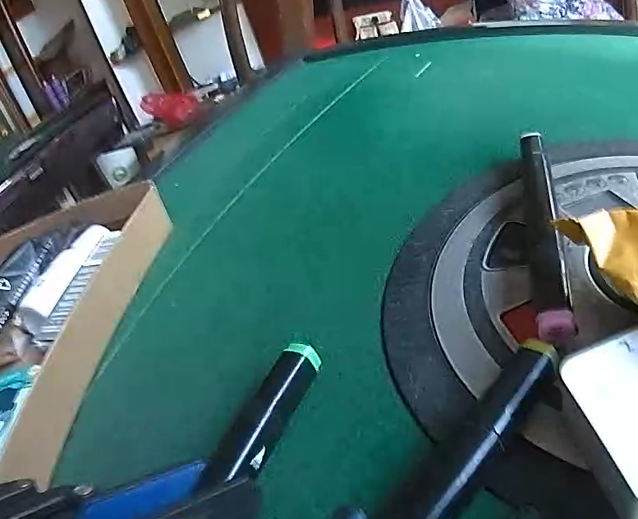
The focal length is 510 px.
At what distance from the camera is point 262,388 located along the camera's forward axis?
17.2cm

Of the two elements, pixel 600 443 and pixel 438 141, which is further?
pixel 438 141

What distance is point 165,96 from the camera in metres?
2.679

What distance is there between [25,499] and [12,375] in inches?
5.18

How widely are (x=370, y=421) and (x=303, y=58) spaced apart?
569mm

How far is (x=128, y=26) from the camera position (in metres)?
2.617

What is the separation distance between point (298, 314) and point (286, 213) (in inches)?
3.77

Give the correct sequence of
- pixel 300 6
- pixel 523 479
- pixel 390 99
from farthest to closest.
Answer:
pixel 300 6 → pixel 390 99 → pixel 523 479

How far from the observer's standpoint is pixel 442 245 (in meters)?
0.224

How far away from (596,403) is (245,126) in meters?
0.437

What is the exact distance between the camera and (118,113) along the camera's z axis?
1.740 meters

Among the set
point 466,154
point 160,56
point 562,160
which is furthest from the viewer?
point 160,56

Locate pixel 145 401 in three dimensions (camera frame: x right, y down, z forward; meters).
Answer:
(-0.082, 0.060, 0.219)

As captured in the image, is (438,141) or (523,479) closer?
(523,479)

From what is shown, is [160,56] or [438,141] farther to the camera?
[160,56]

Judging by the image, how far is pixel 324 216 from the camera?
0.930ft

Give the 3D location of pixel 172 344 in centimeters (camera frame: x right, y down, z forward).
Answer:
(-7.4, 3.9, 24.4)

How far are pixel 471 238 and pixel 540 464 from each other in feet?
0.380

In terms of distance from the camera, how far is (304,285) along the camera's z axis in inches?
9.39

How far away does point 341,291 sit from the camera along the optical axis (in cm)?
22.4

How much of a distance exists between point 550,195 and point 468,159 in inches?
3.28

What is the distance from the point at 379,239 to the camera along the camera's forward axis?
246mm

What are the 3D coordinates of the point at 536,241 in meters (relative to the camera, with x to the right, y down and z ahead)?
(0.083, -0.010, 0.185)
